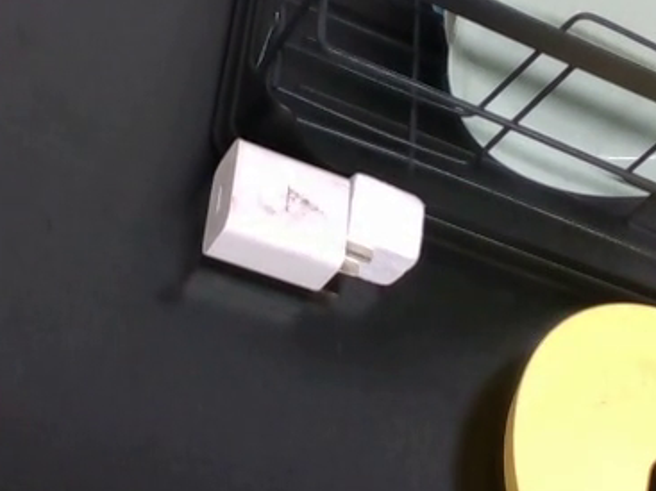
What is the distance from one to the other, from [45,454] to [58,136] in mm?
140

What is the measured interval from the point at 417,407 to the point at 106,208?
156mm

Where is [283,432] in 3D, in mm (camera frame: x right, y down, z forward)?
(-18, 74, 424)

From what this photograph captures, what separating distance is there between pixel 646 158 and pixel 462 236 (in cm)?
9.7

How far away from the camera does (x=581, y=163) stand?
20.72 inches

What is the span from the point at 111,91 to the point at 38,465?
177 mm

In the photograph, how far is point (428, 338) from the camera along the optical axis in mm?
485

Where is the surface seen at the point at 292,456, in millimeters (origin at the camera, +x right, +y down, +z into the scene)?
(-14, 82, 420)

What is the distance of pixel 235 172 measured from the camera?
1.463 feet

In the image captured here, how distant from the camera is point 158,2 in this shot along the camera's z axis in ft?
1.699

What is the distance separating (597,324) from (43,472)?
27.1cm

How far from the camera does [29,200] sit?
0.425 m

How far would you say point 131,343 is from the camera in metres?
0.413

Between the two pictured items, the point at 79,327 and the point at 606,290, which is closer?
the point at 79,327

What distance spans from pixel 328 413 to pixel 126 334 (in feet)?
0.290

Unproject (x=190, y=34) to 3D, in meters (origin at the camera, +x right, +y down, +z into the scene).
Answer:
(-0.066, -0.101, 0.516)

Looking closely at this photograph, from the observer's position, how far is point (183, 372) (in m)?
0.417

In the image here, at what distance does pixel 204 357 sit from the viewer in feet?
1.395

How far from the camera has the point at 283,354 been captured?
0.444 metres

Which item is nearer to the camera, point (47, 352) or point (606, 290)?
point (47, 352)
